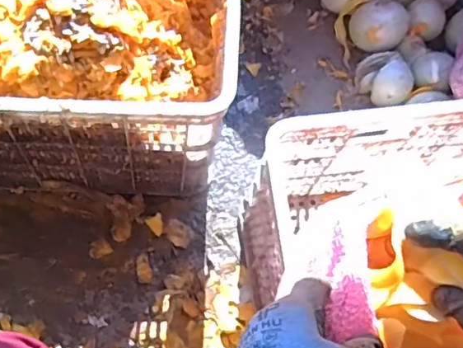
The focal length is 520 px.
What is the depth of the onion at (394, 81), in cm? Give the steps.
Edge pixels: (393, 58), (393, 105)
Actual size: about 8.4 cm
Size in the image = 105 - 58 = 47 px
Depth = focal length * actual size / size in the image = 520 * 8.4 / 47 = 92.9 cm
